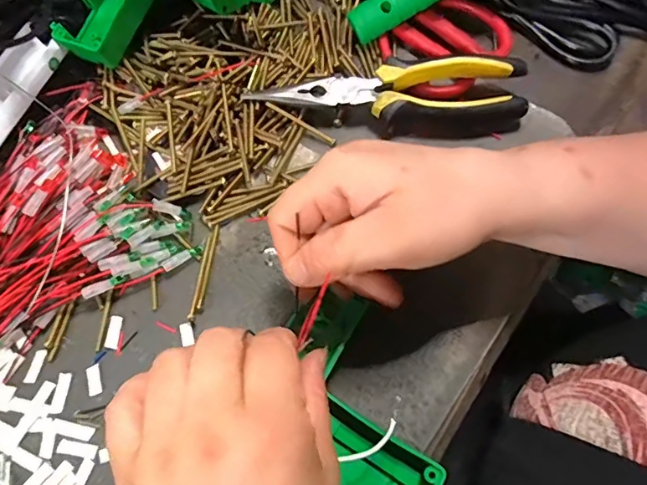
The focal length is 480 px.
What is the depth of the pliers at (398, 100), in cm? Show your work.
Opposite edges: (241, 99), (526, 67)
Real size parallel to the image plane: about 20.3 cm
Size in the image = sqrt((526 - 241)^2 + (99 - 67)^2) = 287 px
Distance from the camera = focal length * real size / size in the image = 480 * 20.3 / 287 = 34.0 cm
